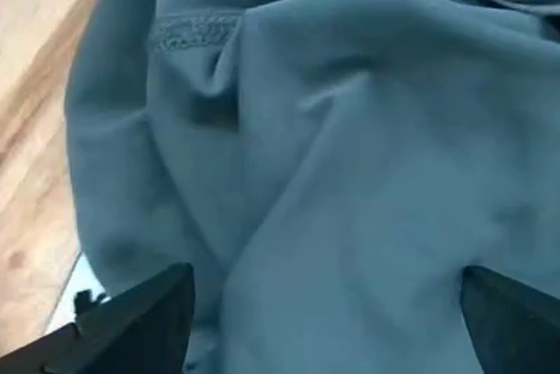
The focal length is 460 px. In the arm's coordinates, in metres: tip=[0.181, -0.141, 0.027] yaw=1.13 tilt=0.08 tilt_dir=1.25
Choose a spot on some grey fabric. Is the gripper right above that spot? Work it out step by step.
Grey fabric: pixel (366, 194)
Where the gripper would land: (323, 281)
Gap right in the image ~ 0.010 m
Gap up in the image ~ 0.021 m
Image right, in the arm's axes = (cos(yaw), sin(yaw)) = (cos(1.13), sin(1.13)) = (0.427, 0.904)
Image up, in the arm's axes = (-sin(yaw), cos(yaw)) = (-0.904, 0.427)
Move = gap right * image right + gap up * image up = 0.010 * (0.427, 0.904) + 0.021 * (-0.904, 0.427) = (-0.015, 0.018) m
New position = tip + move = (0.181, -0.141) + (-0.015, 0.018) = (0.166, -0.123) m
Length of the move = sqrt((-0.015)**2 + 0.018**2) = 0.023 m
Lined up (within 0.02 m)? 0.023 >= 0.02, so no
